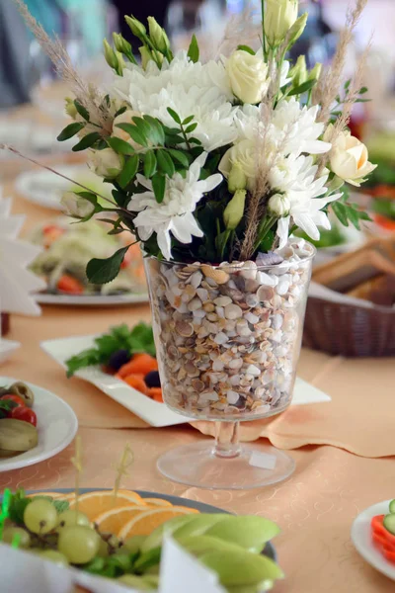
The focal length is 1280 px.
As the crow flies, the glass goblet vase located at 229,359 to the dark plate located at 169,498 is 13.1 cm.
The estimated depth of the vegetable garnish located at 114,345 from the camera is 139.5 cm.
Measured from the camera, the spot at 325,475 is 116.5 cm away.
